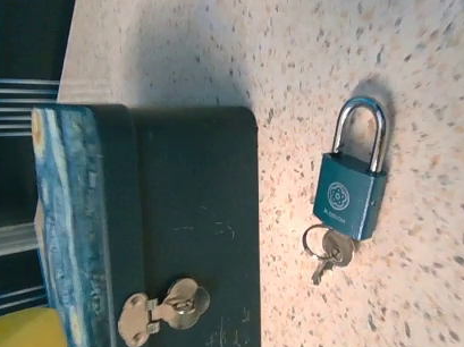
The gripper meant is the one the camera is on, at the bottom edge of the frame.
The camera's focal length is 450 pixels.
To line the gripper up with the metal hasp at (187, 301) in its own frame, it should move 4.1 centimetres to the left and 6.5 centimetres down.
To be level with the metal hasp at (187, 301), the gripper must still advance 7.8 centimetres.
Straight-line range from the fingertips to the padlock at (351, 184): 7.0 centimetres.
